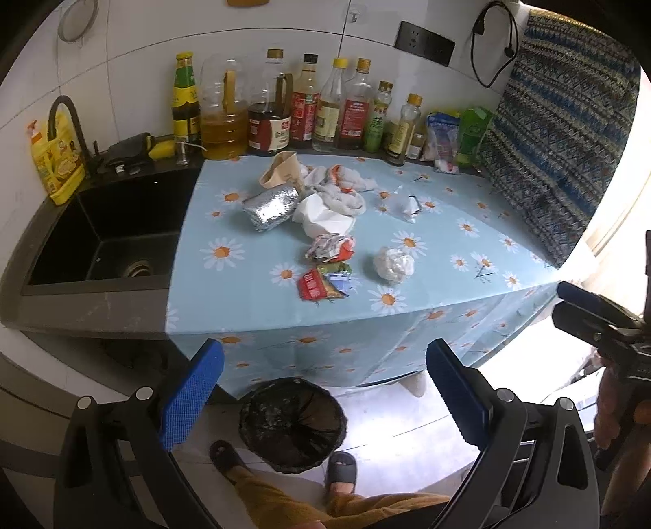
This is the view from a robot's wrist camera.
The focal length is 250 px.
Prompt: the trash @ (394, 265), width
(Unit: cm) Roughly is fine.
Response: 5 cm

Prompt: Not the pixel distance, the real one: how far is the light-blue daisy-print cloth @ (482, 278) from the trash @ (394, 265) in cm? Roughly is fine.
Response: 21 cm

